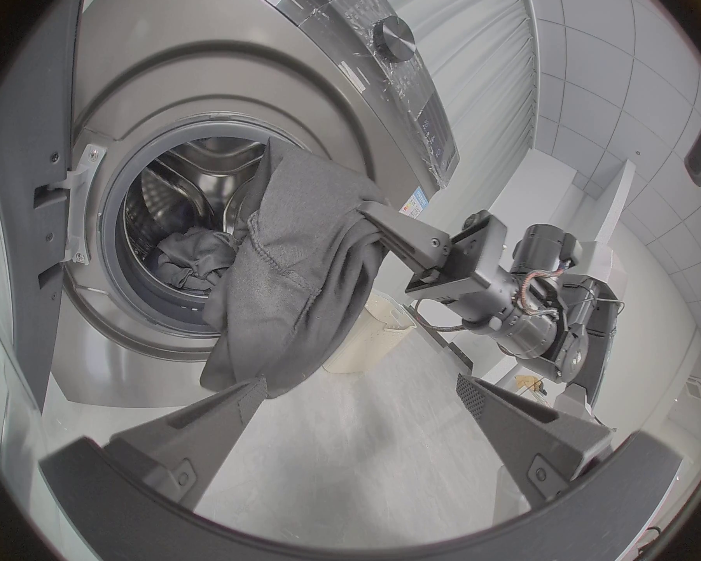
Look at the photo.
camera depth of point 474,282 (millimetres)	107
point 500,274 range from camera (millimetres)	130
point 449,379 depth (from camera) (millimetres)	1618
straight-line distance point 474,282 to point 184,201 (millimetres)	567
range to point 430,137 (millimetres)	271
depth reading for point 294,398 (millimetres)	633
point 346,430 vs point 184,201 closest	point 184,201
